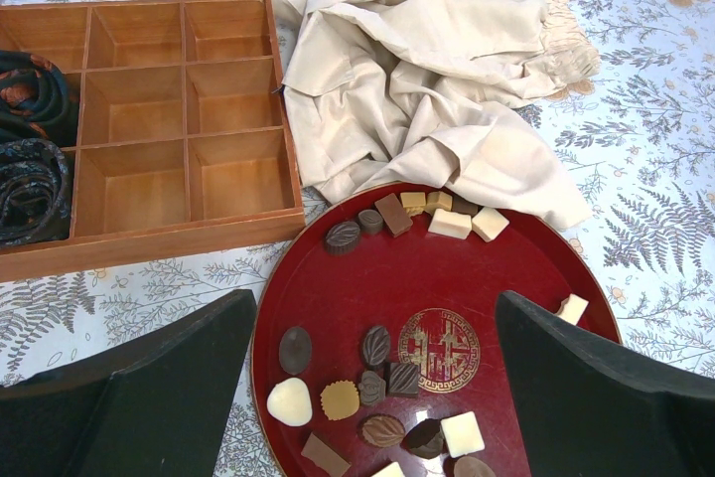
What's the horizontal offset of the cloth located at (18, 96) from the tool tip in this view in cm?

28.5 left

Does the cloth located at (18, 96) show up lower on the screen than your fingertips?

no

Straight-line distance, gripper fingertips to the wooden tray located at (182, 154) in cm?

30.4

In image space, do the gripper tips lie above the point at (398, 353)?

yes

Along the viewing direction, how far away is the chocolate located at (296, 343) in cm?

32.8

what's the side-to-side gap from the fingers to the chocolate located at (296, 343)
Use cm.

6.4 left

